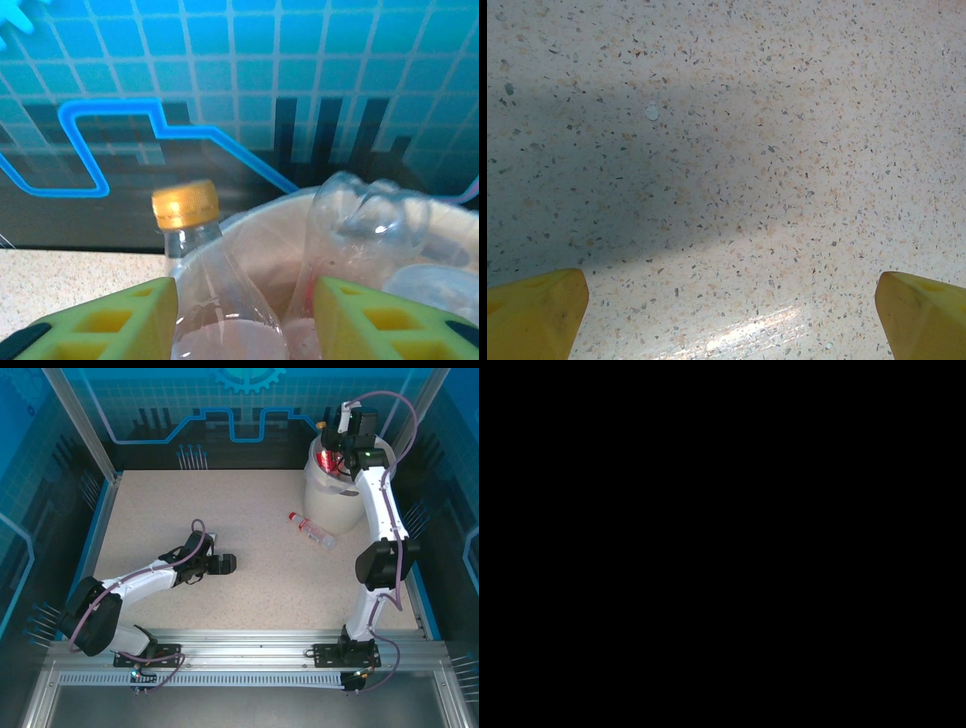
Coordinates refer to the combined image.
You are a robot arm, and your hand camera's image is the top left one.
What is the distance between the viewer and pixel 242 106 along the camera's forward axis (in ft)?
0.95

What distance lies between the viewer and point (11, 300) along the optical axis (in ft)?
1.51

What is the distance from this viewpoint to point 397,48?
9.36 inches

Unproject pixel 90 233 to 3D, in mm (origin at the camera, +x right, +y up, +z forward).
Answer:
(-247, -83, 480)

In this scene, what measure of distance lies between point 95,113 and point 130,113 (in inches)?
1.51

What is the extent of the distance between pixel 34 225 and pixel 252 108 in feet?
1.36

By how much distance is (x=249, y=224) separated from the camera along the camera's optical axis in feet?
0.63

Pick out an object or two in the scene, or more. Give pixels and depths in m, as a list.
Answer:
- gold cap (187, 206): 0.135 m

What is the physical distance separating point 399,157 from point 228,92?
0.20 m

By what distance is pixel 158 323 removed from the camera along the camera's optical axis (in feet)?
0.24

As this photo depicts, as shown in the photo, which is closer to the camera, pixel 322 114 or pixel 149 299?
pixel 149 299

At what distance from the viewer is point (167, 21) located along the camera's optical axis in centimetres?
23.4

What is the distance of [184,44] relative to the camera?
24.7cm

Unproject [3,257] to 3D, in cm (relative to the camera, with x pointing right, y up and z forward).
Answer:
(-41.8, -13.1, 51.1)

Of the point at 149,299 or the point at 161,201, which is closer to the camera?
the point at 149,299

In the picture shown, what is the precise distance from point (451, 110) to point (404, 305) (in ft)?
0.92

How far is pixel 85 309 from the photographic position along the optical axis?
69mm
